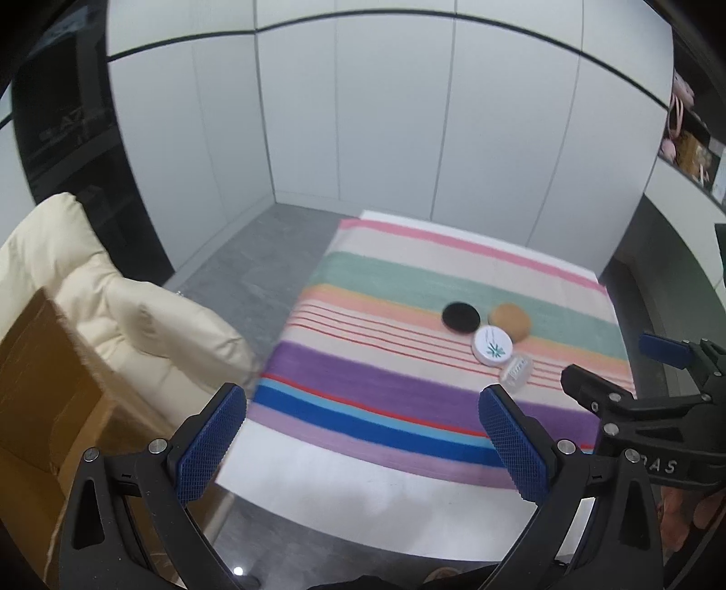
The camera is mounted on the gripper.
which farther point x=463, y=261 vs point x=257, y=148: point x=257, y=148
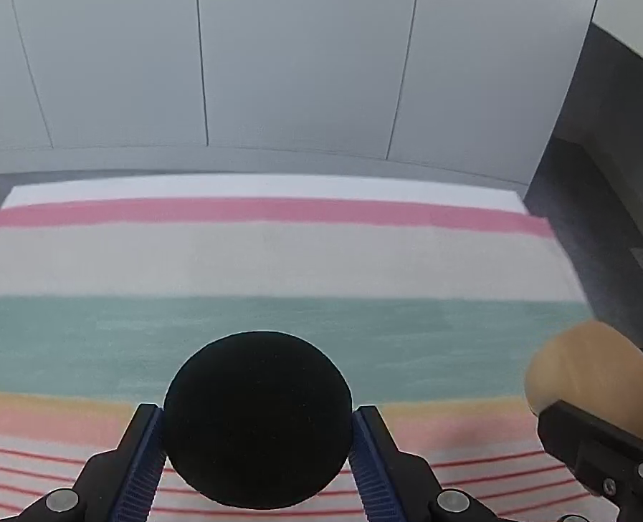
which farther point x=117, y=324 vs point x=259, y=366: point x=117, y=324
